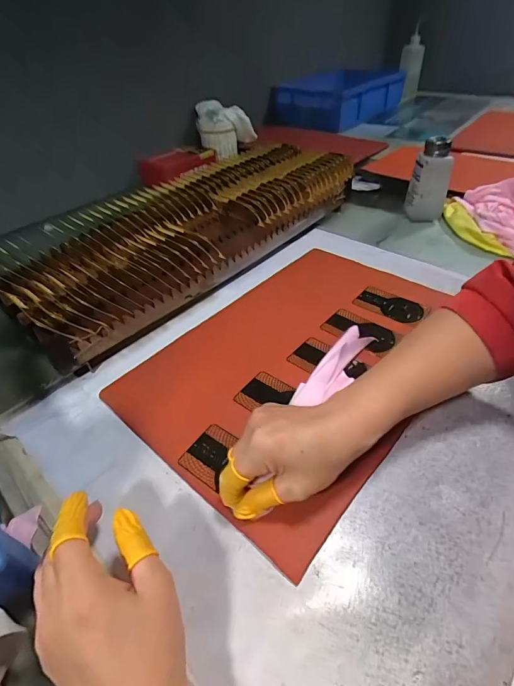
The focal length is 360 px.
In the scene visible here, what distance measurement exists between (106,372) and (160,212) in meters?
0.243

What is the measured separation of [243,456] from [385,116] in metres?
1.177

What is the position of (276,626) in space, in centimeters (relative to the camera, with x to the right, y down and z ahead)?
(1.2, 18.2, 23.1)

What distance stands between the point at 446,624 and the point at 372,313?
0.309 m

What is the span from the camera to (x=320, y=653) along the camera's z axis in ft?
0.723

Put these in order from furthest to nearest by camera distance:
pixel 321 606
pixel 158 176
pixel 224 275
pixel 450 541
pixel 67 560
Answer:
pixel 158 176
pixel 224 275
pixel 450 541
pixel 321 606
pixel 67 560

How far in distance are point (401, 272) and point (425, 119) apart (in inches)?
31.75

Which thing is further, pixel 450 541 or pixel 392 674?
pixel 450 541

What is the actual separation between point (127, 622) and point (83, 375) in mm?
280

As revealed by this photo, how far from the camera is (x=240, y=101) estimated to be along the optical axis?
145.2 centimetres

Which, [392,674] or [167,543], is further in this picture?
[167,543]

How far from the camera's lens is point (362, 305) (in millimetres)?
461

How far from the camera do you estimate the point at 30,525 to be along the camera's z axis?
0.934ft

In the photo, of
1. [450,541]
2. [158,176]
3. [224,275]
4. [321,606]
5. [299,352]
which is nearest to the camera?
[321,606]

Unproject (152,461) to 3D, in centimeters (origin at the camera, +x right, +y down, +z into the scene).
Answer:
(-9.5, 10.6, 32.3)

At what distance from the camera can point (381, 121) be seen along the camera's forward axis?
1070 mm

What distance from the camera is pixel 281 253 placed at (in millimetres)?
582

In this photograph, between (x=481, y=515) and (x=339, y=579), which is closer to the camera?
(x=339, y=579)

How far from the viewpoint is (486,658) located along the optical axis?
21.4 cm

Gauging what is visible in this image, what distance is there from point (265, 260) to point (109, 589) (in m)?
0.460

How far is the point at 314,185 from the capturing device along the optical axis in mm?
577

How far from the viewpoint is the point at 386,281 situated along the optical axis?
1.625ft

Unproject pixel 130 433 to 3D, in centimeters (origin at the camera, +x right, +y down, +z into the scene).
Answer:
(-12.3, 8.8, 34.7)
